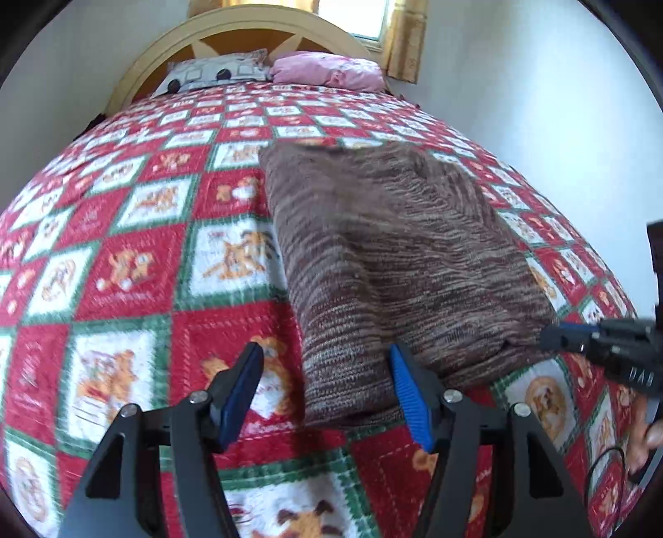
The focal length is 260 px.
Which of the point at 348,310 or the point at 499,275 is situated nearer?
the point at 348,310

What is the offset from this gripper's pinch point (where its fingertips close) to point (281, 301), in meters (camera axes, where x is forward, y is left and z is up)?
(0.028, 0.026, 0.023)

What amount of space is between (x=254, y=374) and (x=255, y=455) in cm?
4.3

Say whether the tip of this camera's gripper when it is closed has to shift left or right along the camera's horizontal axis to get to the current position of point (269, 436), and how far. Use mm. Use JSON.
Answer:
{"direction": "left", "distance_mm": 26}

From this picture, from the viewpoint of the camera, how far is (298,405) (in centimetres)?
11.6

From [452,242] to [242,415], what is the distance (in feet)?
0.57

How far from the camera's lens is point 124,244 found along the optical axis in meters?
0.17

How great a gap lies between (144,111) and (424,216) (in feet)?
3.41

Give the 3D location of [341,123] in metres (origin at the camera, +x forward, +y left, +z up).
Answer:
(0.462, -0.036, 0.339)

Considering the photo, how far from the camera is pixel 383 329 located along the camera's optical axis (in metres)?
0.12

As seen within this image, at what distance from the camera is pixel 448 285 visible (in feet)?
0.47

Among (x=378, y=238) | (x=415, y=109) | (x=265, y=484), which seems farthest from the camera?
(x=415, y=109)

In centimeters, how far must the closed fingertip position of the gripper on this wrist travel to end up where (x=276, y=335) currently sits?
3.0

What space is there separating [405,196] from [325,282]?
13.3cm

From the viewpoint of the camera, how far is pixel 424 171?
0.23 meters

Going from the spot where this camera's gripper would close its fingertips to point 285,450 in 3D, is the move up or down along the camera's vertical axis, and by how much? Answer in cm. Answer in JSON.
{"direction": "down", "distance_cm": 4.4}

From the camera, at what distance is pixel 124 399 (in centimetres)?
9.7

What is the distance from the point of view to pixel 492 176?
425mm

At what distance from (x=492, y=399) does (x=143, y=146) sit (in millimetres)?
553

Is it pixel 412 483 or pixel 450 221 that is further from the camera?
pixel 450 221

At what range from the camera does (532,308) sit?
0.455 feet

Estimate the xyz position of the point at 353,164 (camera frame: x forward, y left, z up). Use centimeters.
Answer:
(22.8, -2.8, 11.5)

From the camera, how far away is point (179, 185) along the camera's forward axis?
0.24 metres

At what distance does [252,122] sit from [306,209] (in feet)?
1.30

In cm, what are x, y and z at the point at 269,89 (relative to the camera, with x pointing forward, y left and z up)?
(75.6, 21.0, 74.7)

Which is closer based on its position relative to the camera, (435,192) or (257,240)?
(257,240)

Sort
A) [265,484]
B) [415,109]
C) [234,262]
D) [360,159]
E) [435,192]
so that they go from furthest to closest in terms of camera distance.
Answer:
[415,109], [360,159], [435,192], [234,262], [265,484]
